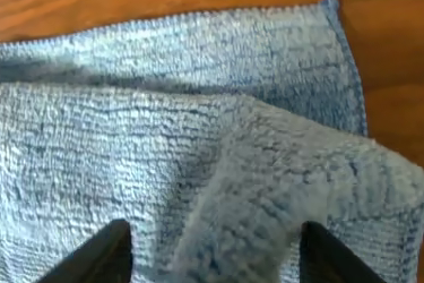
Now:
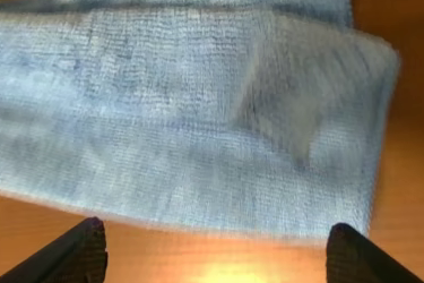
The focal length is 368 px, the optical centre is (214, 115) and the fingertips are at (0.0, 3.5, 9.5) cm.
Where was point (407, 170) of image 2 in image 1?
out of view
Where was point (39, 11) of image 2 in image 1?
out of view
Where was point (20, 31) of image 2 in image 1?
out of view
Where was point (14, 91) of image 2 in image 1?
out of view
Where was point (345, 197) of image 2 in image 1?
out of view
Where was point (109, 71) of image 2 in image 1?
[9, 168]
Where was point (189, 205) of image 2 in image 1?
out of view
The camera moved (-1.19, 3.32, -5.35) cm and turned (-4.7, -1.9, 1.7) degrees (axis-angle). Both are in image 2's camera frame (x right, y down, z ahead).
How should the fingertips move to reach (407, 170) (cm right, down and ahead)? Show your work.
Match in image 1: out of view, so can't triangulate
Depth ≈ 15.5 cm
Right of the camera = (x − centre x) × depth / focal length = (407 − 214) × 15.5 / 368 = 8.1 cm
Down from the camera = (y − centre y) × depth / focal length = (170 − 115) × 15.5 / 368 = 2.3 cm
From the fingertips = (right, down, depth) − fingertips = (8.1, 2.3, 15.5) − (0.0, 3.5, 9.5) = (8.1, -1.2, 6.0) cm
Would the fingertips close on that exact spot? no
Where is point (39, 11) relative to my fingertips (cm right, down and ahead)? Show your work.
Match in image 1: out of view, so can't triangulate
Depth ≈ 23.3 cm
Right of the camera = (x − centre x) × depth / focal length = (39 − 214) × 23.3 / 368 = -11.1 cm
Down from the camera = (y − centre y) × depth / focal length = (11 − 115) × 23.3 / 368 = -6.6 cm
From the fingertips = (right, down, depth) − fingertips = (-11.1, -6.6, 23.3) − (0.0, 3.5, 9.5) = (-11.1, -10.1, 13.8) cm
Would the fingertips close on that exact spot? no
